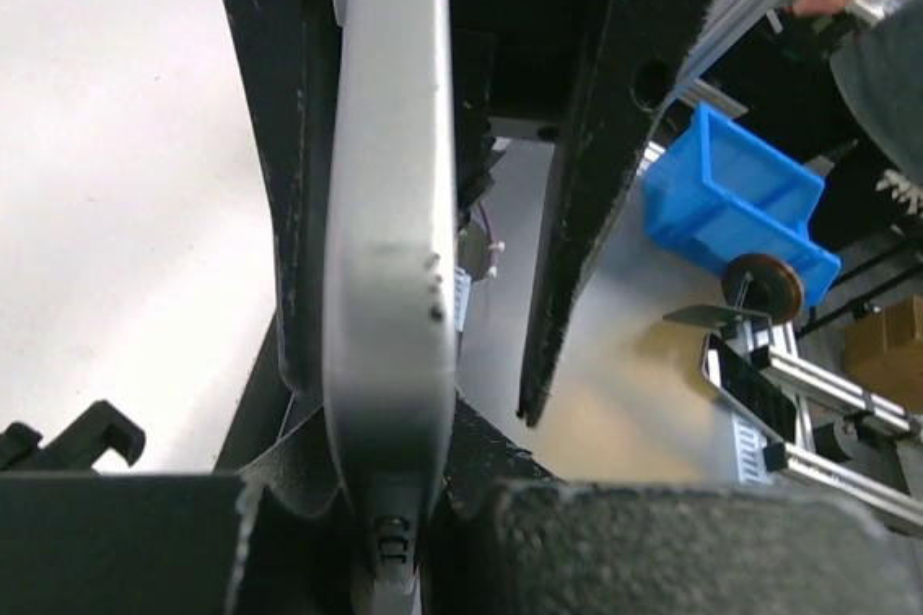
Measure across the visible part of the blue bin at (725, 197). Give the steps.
Physical size ≈ 24.1 cm
Opposite edges: (658, 159), (835, 272)
Size in the image = sqrt((835 - 658)^2 + (272 - 159)^2) = 210 px
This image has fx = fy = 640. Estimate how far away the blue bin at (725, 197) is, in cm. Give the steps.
Distance from the camera = focal length * physical size / size in the image = 640 * 24.1 / 210 = 73.4 cm
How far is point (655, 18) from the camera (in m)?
0.12
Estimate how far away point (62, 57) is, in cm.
55.2
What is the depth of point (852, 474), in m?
0.70
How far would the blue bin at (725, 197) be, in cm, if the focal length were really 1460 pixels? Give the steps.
Distance from the camera = focal length * physical size / size in the image = 1460 * 24.1 / 210 = 167.6 cm
